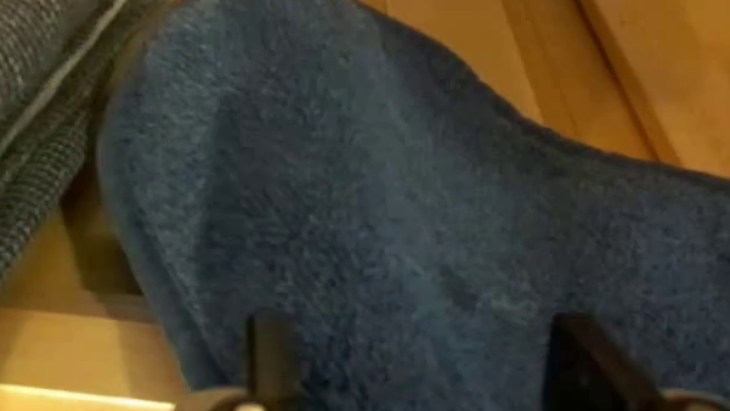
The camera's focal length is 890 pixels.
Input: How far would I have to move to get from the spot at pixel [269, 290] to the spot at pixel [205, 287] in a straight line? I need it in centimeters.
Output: 1.3 cm
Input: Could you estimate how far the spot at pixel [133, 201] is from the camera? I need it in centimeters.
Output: 19.1 cm
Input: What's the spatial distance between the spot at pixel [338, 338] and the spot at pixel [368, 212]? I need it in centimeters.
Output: 3.6 cm
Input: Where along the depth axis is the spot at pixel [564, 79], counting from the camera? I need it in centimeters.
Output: 40.2 cm
